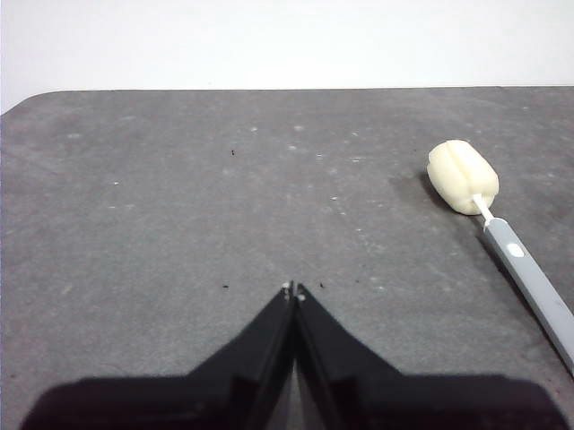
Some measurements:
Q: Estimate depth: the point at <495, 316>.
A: Close to 0.284 meters.
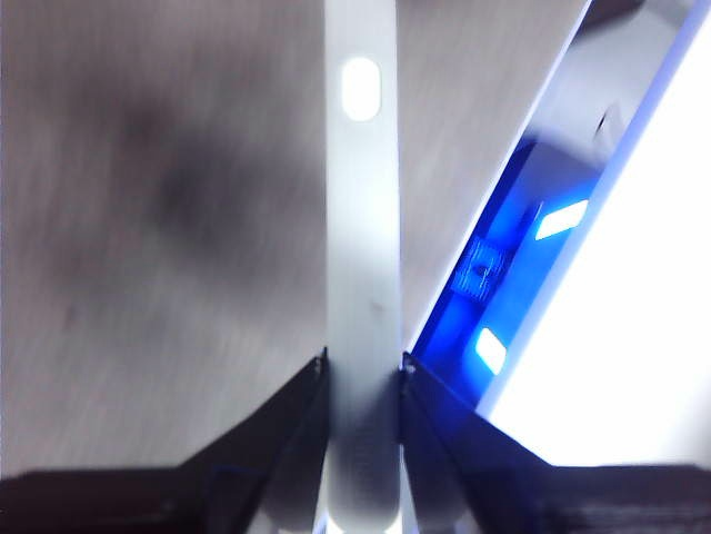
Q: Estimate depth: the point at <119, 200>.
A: Close to 0.239 meters.
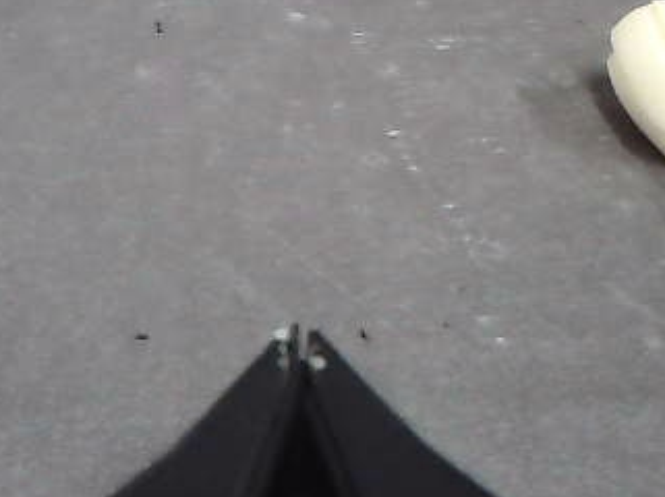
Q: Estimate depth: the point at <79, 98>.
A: Close to 0.429 meters.
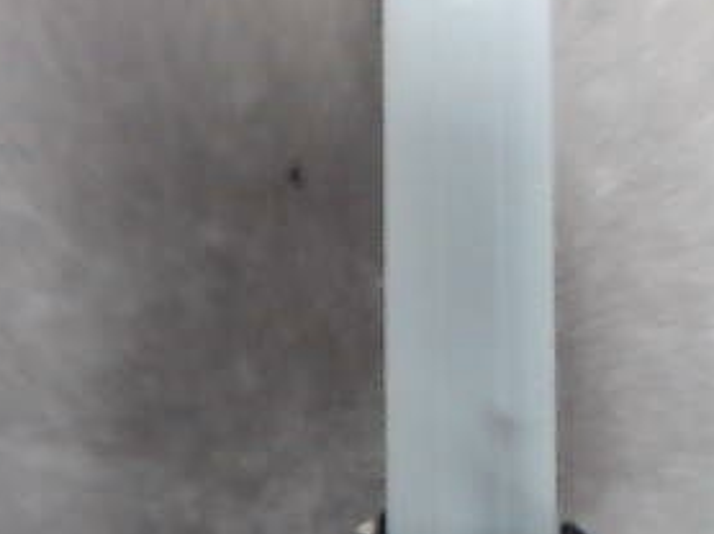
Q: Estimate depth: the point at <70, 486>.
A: Close to 0.219 meters.
